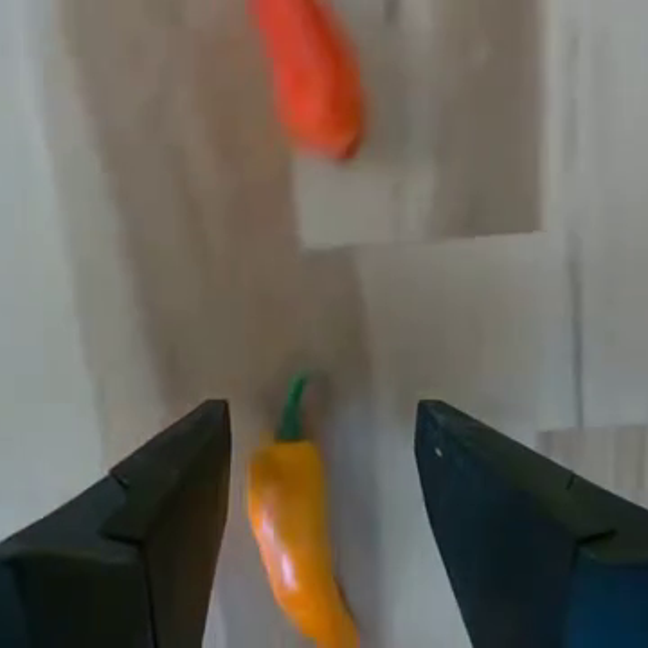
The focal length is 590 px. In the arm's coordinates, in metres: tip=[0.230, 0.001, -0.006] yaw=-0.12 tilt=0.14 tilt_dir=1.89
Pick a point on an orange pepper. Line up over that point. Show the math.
Orange pepper: at (292, 533)
Spot straight below the gripper: (330, 416)
Offset right in the image ≈ -0.008 m
Offset up in the image ≈ -0.019 m
Image right, in the arm's axes = (cos(yaw), sin(yaw)) = (cos(-0.12), sin(-0.12)) = (0.993, -0.120)
Image up, in the arm's axes = (-sin(yaw), cos(yaw)) = (0.120, 0.993)
Move = offset right × image right + offset up × image up = -0.008 × (0.993, -0.120) + (-0.019) × (0.120, 0.993) = (-0.010, -0.018) m
Goal = tip + move = (0.230, 0.001) + (-0.010, -0.018) = (0.220, -0.017) m
Length of the move = √((-0.010)² + (-0.018)²) = 0.021 m
Lined up before the move (within 0.02 m)? 0.021 ≥ 0.02, so no
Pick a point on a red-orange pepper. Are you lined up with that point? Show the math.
Red-orange pepper: at (310, 72)
Spot straight below the gripper: (330, 416)
Offset right in the image ≈ -0.005 m
Offset up in the image ≈ 0.063 m
Image right, in the arm's axes = (cos(yaw), sin(yaw)) = (cos(-0.12), sin(-0.12)) = (0.993, -0.120)
Image up, in the arm's axes = (-sin(yaw), cos(yaw)) = (0.120, 0.993)
Move = offset right × image right + offset up × image up = -0.005 × (0.993, -0.120) + 0.063 × (0.120, 0.993) = (0.003, 0.063) m
Goal = tip + move = (0.230, 0.001) + (0.003, 0.063) = (0.233, 0.064) m
Length of the move = √(0.003² + 0.063²) = 0.063 m
Lined up (within 0.02 m)? 0.063 ≥ 0.02, so no
